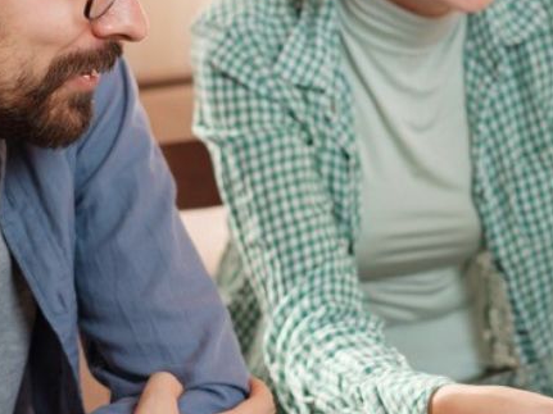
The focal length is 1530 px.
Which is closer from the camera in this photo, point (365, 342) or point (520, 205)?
point (365, 342)

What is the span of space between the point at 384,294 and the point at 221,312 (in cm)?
49

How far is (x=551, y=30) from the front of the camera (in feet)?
5.64

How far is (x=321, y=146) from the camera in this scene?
1606 mm

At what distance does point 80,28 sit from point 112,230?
0.69 feet

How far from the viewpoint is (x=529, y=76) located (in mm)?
1706

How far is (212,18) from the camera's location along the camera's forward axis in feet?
5.36

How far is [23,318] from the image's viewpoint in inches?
50.8

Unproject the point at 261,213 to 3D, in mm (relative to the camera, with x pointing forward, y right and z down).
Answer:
(1496, -15, 6)

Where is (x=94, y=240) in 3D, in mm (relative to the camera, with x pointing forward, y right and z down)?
(1283, -154, 28)

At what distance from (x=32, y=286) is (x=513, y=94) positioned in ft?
2.25

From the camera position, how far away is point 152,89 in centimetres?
328

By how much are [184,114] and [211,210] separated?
0.94ft

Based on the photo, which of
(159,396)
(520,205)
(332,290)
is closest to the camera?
(159,396)

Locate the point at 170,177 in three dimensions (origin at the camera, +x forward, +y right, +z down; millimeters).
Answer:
(1332, -93, -26)

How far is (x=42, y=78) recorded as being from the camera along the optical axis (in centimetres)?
115

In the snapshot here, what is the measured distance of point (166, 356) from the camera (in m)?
1.23

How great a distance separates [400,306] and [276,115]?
303 millimetres

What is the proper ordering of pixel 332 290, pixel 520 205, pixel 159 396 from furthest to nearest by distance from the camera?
pixel 520 205, pixel 332 290, pixel 159 396

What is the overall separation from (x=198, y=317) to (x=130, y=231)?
9 centimetres

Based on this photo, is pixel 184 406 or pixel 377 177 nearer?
pixel 184 406

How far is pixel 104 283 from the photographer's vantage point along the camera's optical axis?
4.17 feet
